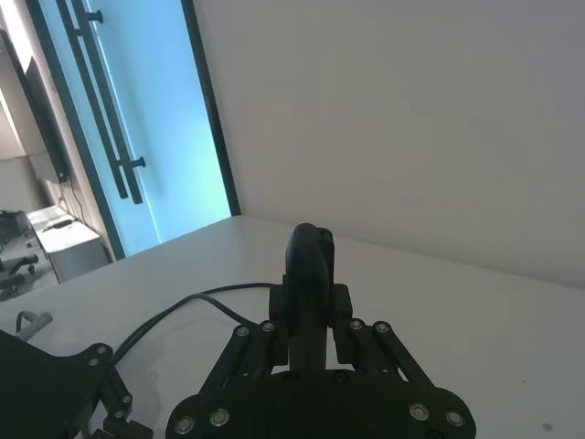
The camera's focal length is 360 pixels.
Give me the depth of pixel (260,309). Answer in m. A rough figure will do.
About 0.44 m from the camera.
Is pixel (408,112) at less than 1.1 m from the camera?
yes
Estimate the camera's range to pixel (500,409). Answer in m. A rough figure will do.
Roughly 0.26 m from the viewpoint.
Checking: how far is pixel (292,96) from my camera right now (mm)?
Maybe 642 mm.
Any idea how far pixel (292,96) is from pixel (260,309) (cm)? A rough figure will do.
It comes to 39 cm.
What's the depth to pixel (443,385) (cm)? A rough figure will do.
Approximately 29 cm.
